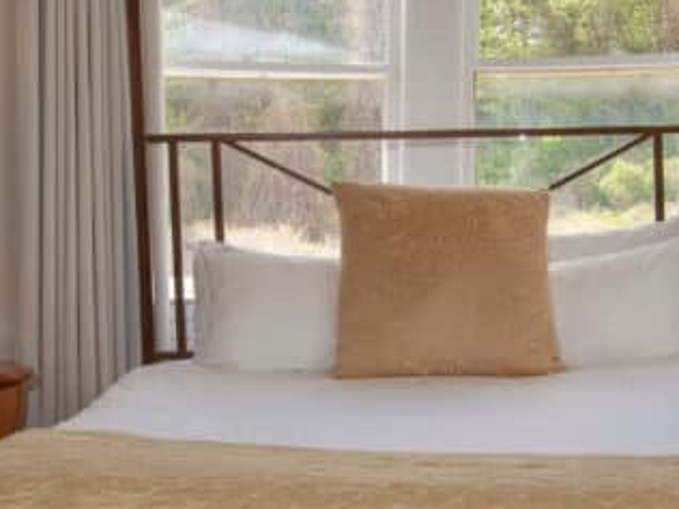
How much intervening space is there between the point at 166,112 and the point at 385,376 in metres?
1.47

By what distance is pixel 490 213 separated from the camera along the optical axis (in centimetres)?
292

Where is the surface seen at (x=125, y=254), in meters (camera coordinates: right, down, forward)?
(-0.64, 0.00, 3.73)

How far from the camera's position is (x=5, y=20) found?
371 centimetres

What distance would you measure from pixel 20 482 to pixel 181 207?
2.13 meters

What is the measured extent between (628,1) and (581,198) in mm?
656

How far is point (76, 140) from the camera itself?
3.65 m

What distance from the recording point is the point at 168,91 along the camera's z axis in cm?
391

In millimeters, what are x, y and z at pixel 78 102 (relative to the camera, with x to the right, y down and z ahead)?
(-766, -453, 3651)

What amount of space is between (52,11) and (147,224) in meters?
0.68

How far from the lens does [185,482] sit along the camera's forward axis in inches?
68.4

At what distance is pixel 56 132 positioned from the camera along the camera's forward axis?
11.9 ft

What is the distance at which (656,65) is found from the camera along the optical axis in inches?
146

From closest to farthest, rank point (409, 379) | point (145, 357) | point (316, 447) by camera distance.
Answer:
point (316, 447) → point (409, 379) → point (145, 357)

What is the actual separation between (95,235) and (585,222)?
4.92ft

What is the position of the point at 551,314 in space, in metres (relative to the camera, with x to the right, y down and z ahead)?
(0.51, 0.15, 2.89)

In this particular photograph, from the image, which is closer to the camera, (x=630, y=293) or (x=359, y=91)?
(x=630, y=293)

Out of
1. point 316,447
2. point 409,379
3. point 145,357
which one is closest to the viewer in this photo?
point 316,447

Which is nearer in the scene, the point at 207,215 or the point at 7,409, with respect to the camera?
the point at 7,409

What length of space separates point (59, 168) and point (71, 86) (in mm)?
243

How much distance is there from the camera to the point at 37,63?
361 cm

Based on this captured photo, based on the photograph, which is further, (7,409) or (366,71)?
(366,71)

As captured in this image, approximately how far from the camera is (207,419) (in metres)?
2.31
